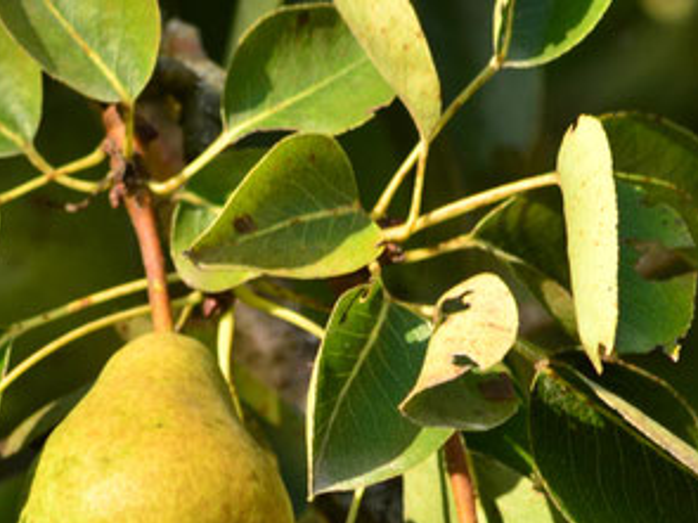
Prompt: Quick question, how long is the pear stem at x=138, y=216 (meters)? Tell me briefly.
Response: Looks like 0.05 meters.

Prompt: How far is the pear stem at x=138, y=216 from where the picture was taken (meters)? Tell me briefly.
Response: Roughly 0.66 meters from the viewpoint.

Prompt: camera to the dark green leaf at x=651, y=495 distance pls
In meters, please. Tell me briefly.
Response: The dark green leaf at x=651, y=495 sits about 0.63 meters away.

Prompt: What distance is there between the pear stem at x=138, y=216 and the dark green leaf at x=651, y=495 (meters)? Tell me briefly.
Response: The distance is about 0.14 meters.

